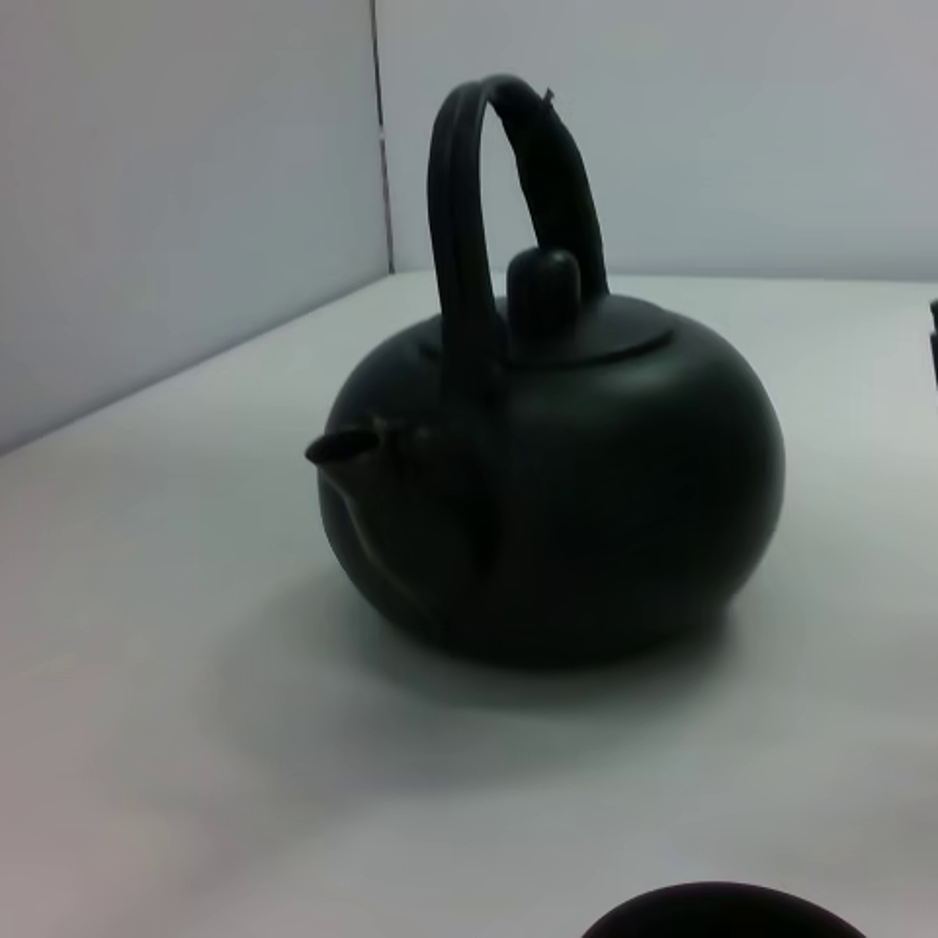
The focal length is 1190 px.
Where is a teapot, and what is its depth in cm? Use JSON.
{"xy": [557, 491], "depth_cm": 29.3}
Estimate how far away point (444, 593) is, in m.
0.296
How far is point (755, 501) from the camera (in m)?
0.321
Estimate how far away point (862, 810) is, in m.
0.268
